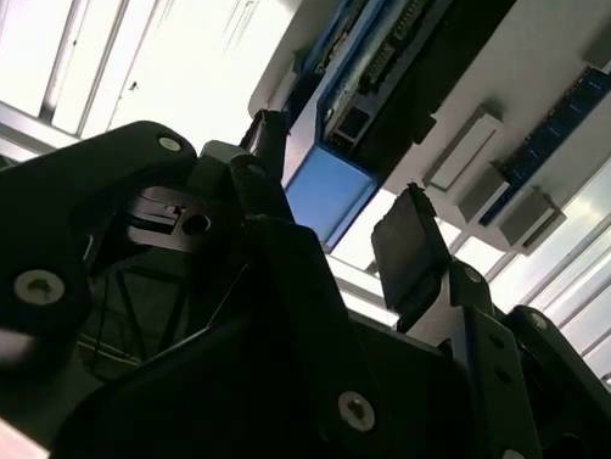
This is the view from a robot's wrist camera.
[request] What's the distance from my viewpoint to the surface at 593,29 in inches?
[reply] The camera is 10.0 inches from the surface at 593,29.
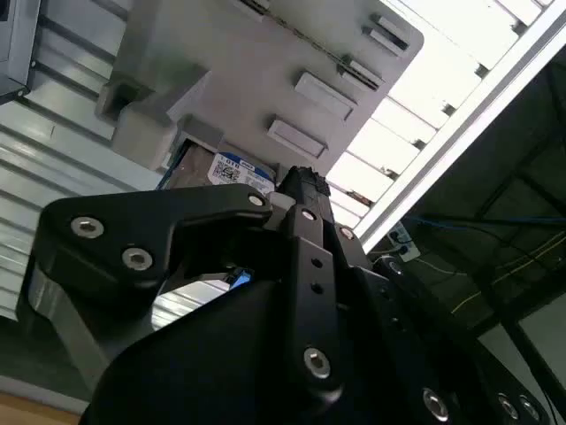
[request] What's the distance from my viewpoint to the surface at 335,44 in inches?
[reply] The camera is 11.4 inches from the surface at 335,44.
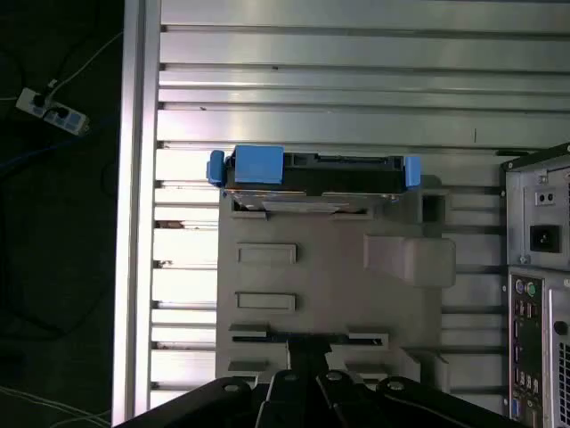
[request] What's the distance from my viewpoint to the surface at 194,301 in inches?
[reply] The camera is 13.8 inches from the surface at 194,301.
